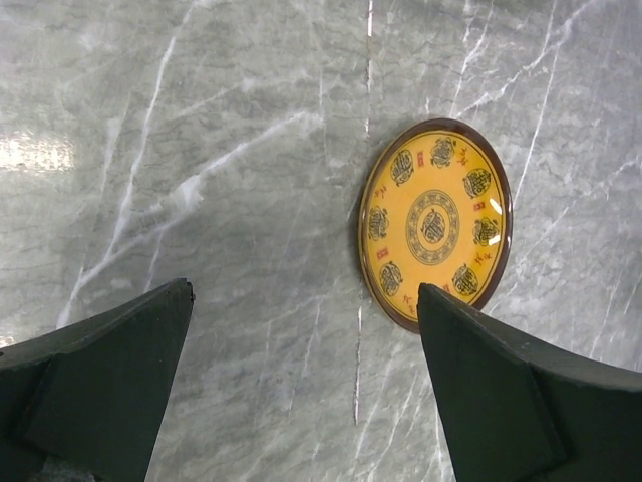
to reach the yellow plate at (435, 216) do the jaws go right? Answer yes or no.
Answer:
Yes.
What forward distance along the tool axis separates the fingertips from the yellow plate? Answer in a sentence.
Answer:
The yellow plate lies ahead of the gripper tips, along the gripper axis, by 11.9cm.
